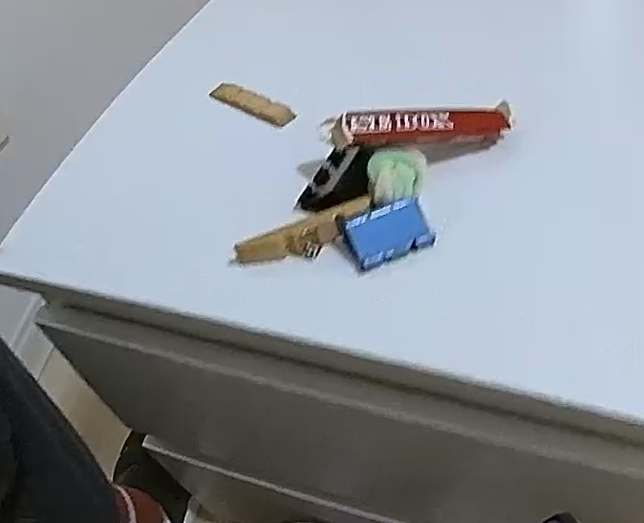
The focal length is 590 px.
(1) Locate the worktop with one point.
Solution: column 483, row 337
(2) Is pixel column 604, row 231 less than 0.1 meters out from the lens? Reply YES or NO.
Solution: NO
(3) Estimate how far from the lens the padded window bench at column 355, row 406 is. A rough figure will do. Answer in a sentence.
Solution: I can't spot any padded window bench.
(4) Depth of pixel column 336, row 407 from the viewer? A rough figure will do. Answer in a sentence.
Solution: The depth is 0.25 meters.
